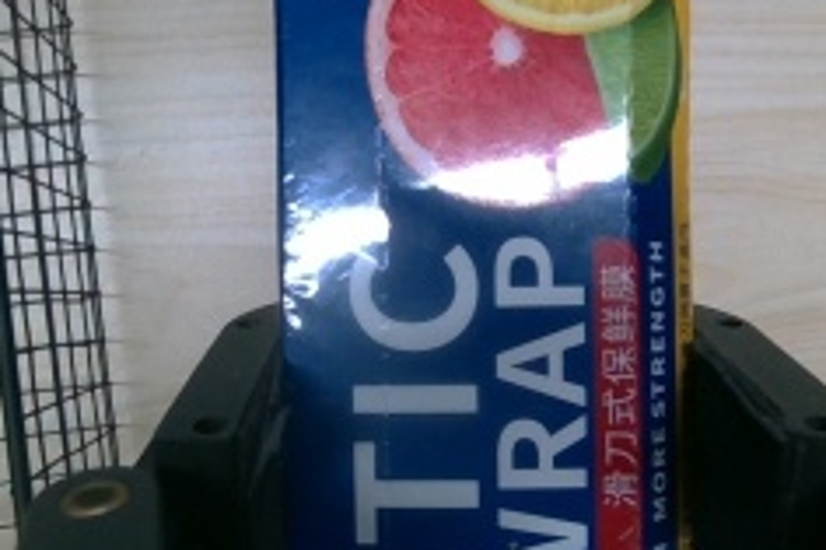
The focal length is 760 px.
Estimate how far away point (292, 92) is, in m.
0.072
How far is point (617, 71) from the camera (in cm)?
7.3
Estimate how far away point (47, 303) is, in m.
0.198
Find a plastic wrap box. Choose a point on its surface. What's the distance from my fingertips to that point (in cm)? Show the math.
Where the fingertips would meet: pixel (474, 362), depth ≈ 11.4 cm
Plastic wrap box: pixel (481, 348), depth ≈ 7.2 cm
Forward = object depth - fingertip depth = 7.2 - 11.4 = -4.2 cm
Right of the fingertips ≈ -0.3 cm
Down from the fingertips ≈ -0.4 cm
Total distance = √(forward² + right² + down²) = √((-4.2)² + (-0.3)² + (-0.4)²) = 4.2 cm
